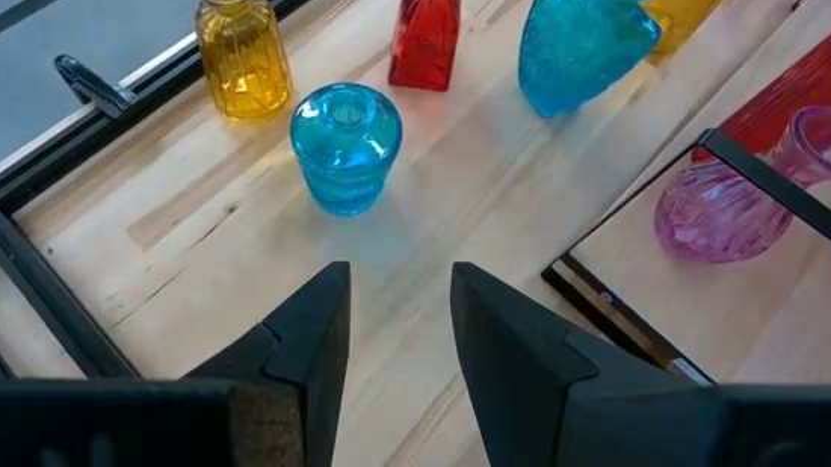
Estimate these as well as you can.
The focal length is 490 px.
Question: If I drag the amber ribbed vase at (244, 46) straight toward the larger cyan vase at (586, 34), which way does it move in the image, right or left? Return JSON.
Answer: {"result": "right"}

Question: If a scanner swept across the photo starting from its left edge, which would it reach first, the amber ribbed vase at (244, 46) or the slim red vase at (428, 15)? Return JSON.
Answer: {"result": "the amber ribbed vase"}

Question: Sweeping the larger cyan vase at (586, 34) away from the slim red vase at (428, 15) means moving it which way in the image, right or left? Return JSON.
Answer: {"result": "right"}

